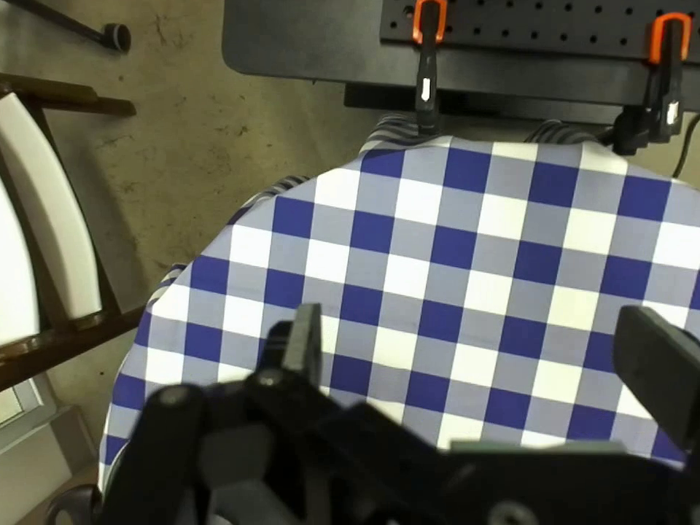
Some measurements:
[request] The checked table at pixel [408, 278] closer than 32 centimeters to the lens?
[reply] nope
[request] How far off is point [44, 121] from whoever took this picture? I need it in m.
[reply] 1.047 meters
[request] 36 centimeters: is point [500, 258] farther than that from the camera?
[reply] yep
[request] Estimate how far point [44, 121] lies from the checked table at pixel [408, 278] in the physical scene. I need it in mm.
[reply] 850 millimeters
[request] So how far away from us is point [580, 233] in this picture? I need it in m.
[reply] 0.540 meters
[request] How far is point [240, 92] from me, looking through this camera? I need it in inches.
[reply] 54.3 inches
